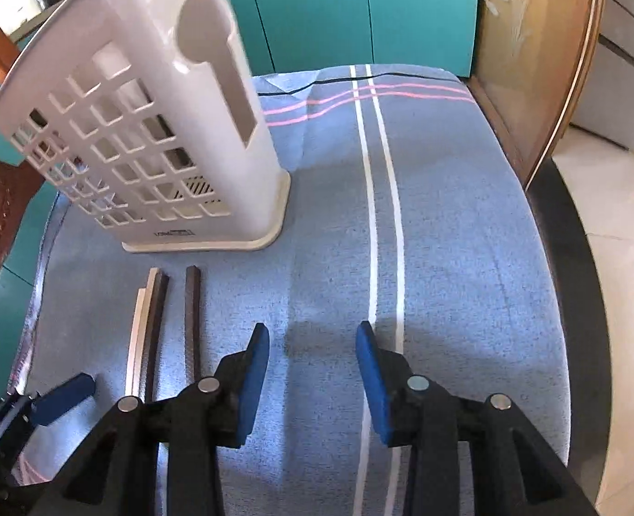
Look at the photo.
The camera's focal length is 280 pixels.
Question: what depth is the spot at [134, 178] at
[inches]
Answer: 4.5

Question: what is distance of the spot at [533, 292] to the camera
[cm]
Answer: 10.7

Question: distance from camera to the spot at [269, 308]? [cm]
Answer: 14.0

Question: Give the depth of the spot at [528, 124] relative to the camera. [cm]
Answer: 57.0

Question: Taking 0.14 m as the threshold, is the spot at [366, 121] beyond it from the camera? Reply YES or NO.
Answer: YES

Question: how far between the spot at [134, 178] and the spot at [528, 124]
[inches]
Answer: 35.1

